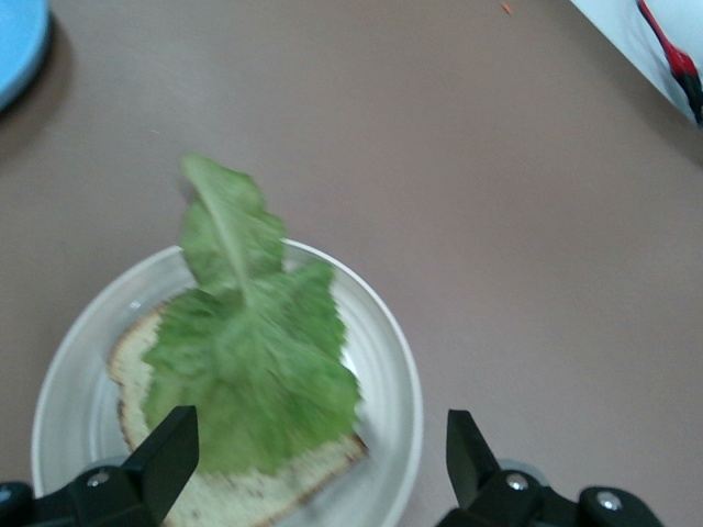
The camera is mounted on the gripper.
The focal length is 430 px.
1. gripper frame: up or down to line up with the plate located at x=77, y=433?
down
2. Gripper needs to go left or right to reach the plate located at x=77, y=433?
left
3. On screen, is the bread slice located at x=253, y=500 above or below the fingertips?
below
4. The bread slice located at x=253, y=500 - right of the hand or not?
nope
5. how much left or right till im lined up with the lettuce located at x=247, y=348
left 4.5 cm
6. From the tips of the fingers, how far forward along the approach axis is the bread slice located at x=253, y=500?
4.9 cm
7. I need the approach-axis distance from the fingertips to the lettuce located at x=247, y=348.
6.4 cm
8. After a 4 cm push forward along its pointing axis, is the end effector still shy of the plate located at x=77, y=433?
yep
